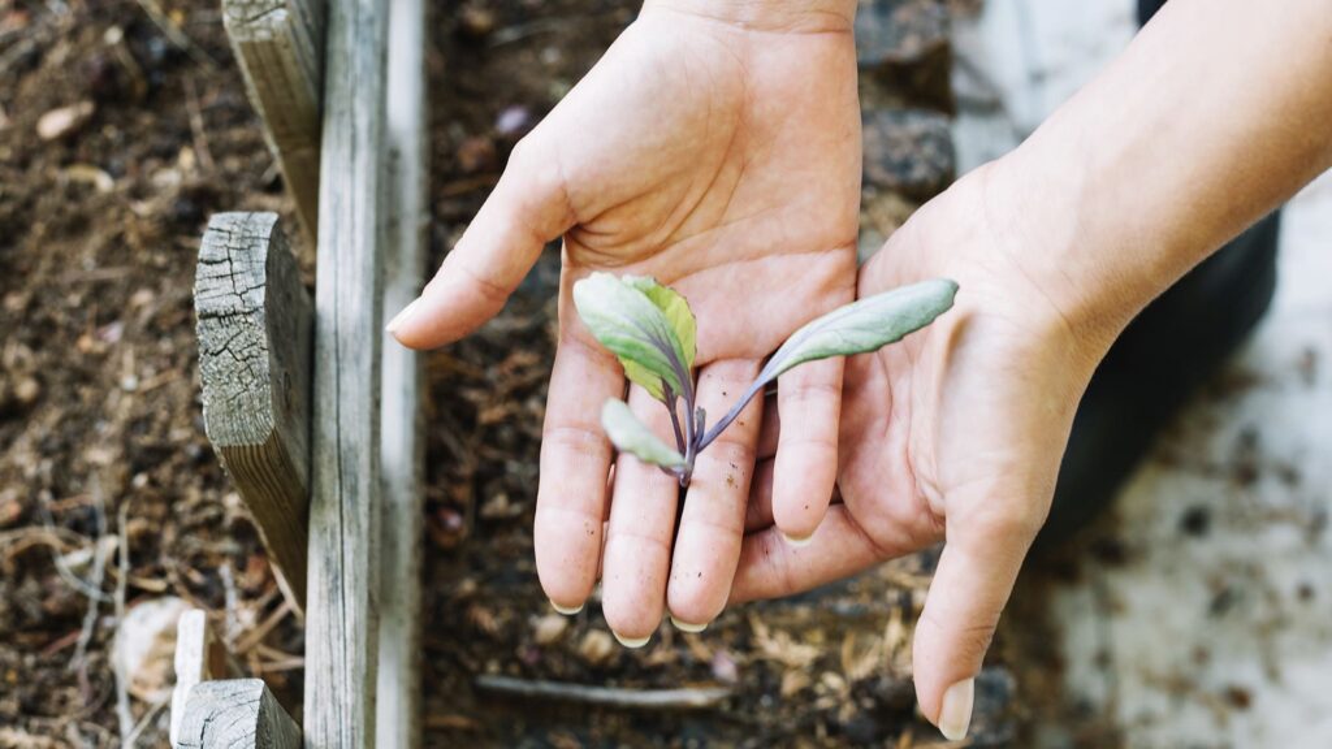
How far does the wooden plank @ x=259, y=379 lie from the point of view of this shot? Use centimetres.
55.2 centimeters
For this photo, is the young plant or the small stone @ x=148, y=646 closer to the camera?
the young plant
